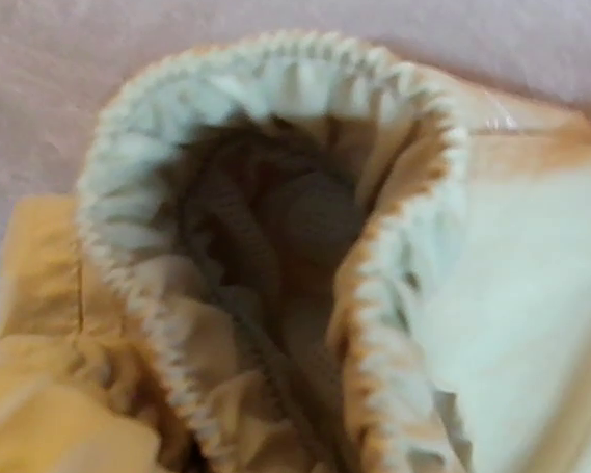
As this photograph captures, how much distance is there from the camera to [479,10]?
29.8 centimetres

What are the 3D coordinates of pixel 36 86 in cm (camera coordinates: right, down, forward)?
(-11.5, -7.0, 28.8)

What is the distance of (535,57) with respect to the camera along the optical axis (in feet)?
0.966

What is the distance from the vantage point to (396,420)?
0.061 m

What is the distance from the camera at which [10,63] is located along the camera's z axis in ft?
0.951

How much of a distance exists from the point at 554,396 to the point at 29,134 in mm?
245

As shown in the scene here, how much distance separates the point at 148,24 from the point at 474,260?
0.173 m

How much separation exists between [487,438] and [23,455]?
0.760ft

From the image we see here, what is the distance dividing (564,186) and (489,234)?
3.9cm

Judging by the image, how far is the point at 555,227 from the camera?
0.876 ft

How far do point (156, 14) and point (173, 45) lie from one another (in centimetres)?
1.9

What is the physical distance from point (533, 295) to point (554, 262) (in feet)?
0.054

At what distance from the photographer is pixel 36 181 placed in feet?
0.915

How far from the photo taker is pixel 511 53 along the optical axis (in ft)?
0.966

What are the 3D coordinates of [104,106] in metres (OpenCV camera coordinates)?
(-0.082, -0.057, 0.286)

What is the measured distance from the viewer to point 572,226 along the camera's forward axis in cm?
26.7

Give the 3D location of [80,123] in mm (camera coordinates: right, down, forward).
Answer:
(-92, -51, 284)

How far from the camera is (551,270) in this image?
265mm
